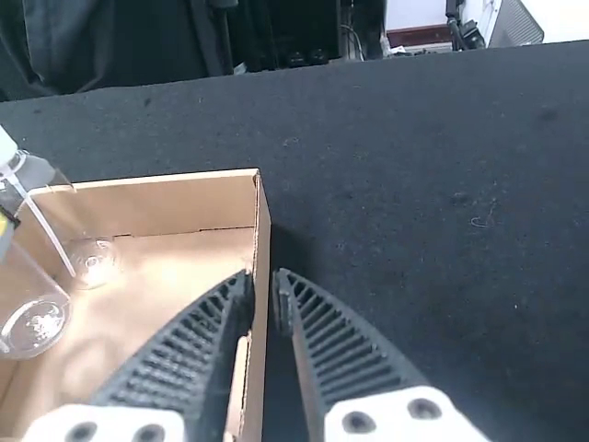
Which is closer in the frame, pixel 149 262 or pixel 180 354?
pixel 180 354

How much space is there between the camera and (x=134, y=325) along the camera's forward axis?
0.26 meters

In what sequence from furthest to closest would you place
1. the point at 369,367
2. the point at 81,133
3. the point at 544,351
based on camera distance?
the point at 81,133, the point at 544,351, the point at 369,367

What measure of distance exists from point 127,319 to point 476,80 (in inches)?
12.43

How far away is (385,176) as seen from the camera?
292mm

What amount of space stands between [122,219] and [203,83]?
17.3 centimetres

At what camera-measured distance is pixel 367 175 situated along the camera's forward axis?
295 mm

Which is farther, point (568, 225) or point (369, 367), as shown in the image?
point (568, 225)

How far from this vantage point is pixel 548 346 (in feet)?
0.69

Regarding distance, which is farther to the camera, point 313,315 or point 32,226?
point 32,226

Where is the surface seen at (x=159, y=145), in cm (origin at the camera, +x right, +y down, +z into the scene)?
(-10.9, -6.0, 35.3)

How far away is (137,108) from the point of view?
389 mm

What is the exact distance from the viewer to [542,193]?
26.5 cm

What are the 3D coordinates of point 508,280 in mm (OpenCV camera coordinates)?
(122, 36, 234)

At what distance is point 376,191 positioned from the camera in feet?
0.94

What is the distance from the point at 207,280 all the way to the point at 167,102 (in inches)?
8.13

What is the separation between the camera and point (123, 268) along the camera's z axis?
288 mm

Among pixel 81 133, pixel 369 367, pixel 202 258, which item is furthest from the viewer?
pixel 81 133

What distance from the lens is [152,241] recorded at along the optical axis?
286mm

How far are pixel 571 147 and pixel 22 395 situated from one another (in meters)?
0.38

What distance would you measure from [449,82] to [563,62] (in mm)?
92

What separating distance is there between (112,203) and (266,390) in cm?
15.5

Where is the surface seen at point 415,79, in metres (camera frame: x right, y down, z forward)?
(0.106, -0.114, 0.351)
